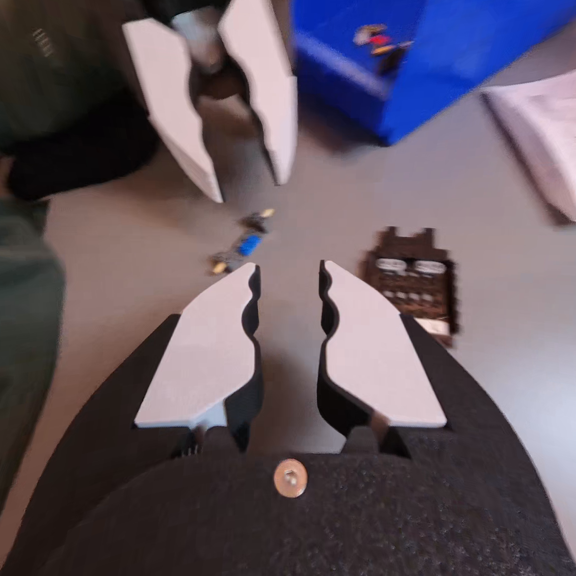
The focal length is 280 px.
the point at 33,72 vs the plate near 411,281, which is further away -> point at 33,72
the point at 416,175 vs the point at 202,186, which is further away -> point at 416,175
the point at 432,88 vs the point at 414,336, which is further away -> point at 432,88
